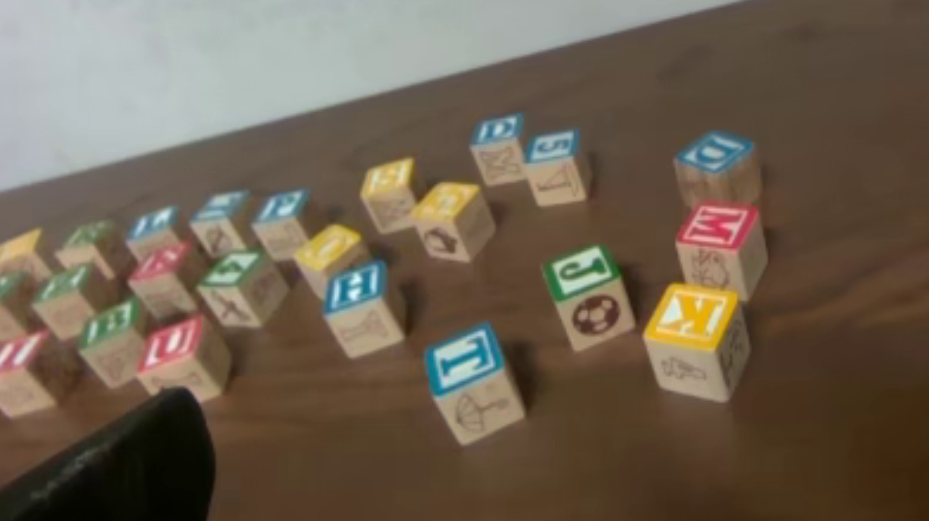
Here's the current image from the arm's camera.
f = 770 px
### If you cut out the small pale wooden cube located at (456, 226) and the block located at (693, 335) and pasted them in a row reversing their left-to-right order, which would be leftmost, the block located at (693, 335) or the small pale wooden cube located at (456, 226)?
the block

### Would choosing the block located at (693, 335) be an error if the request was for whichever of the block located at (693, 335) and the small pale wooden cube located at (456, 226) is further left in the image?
yes

